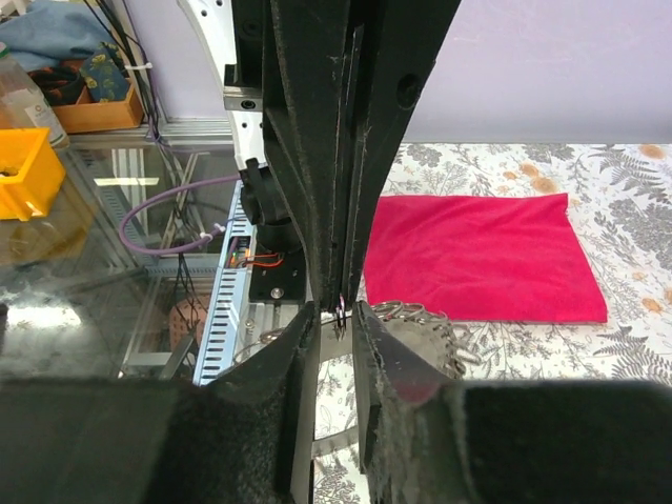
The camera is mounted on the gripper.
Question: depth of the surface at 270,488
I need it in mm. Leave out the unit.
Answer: 60

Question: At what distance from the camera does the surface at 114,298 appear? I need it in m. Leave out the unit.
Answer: 0.516

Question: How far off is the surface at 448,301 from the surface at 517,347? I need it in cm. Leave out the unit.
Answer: 9.4

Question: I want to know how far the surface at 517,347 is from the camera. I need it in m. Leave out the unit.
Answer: 0.472

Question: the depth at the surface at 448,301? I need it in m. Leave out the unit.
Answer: 0.489

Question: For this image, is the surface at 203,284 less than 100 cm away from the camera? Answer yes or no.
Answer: yes

